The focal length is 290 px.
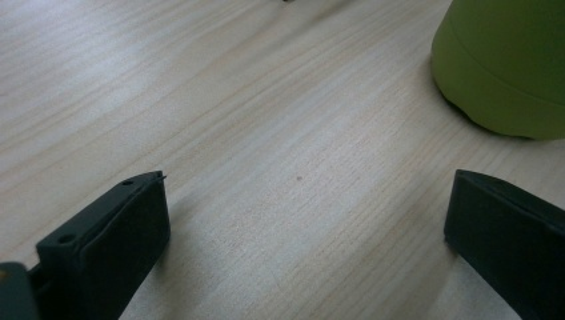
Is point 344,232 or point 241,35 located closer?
point 344,232

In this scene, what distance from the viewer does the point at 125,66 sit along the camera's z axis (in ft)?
0.435

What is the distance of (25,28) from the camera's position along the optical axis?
5.67 inches

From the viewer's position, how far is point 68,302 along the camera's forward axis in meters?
0.052

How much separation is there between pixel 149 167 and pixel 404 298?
98 mm

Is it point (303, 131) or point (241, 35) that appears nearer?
point (303, 131)

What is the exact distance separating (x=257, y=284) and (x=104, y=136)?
8.3 cm

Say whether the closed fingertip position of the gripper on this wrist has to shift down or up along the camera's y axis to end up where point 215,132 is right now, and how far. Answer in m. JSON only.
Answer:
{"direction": "up", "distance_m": 0.019}

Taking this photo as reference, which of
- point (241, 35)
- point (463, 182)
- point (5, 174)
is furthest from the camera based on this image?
point (241, 35)

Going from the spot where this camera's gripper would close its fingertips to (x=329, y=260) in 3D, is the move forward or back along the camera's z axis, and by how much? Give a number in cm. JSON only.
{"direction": "back", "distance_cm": 2.0}

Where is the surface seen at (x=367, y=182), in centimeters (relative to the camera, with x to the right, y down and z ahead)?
(3.1, 0.8, 10.6)

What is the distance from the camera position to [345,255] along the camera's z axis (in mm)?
94

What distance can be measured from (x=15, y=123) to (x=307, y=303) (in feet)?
0.439

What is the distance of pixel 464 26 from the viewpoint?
3.87 inches

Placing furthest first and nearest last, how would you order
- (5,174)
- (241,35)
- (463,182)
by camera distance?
(241,35), (5,174), (463,182)

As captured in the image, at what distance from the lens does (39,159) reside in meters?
0.110

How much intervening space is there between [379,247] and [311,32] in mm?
106

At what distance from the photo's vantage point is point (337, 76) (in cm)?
13.0

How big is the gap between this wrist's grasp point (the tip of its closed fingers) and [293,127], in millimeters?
22

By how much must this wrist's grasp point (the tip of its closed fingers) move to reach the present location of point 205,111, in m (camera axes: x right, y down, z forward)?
(-0.042, -0.028, 0.007)

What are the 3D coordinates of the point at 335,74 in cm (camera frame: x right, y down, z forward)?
(2.4, -3.9, 13.1)

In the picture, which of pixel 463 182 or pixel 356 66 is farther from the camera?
pixel 356 66

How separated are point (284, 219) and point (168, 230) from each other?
37 mm

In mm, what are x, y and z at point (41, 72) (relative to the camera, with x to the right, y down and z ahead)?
(-109, -40, 130)

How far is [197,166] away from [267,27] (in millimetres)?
82

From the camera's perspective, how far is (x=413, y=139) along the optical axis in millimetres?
115

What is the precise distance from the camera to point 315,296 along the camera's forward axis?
0.289ft
